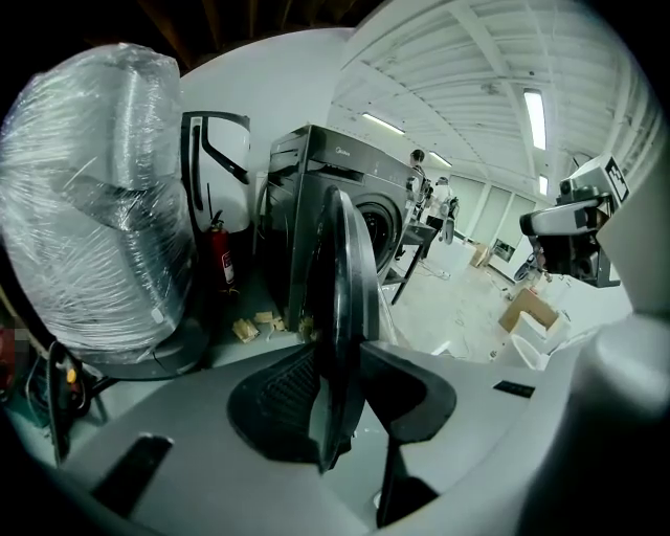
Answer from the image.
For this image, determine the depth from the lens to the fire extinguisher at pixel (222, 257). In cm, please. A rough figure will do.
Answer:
About 69 cm
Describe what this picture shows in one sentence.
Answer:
A wide fisheye view from a robot's camera shows a black gripper in front of a dark grey washing machine, with a plastic-wrapped object and a red fire extinguisher to the left and a bright white workshop to the right.
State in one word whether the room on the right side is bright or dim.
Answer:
Bright
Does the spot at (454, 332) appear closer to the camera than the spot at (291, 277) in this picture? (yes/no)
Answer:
No
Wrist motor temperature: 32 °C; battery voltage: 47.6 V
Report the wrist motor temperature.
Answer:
The wrist motor temperature is 32 °C.
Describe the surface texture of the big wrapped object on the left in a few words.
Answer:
Shiny, wrinkled clear plastic
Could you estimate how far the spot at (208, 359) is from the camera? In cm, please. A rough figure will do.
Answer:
About 51 cm
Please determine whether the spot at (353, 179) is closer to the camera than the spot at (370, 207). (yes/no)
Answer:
Yes
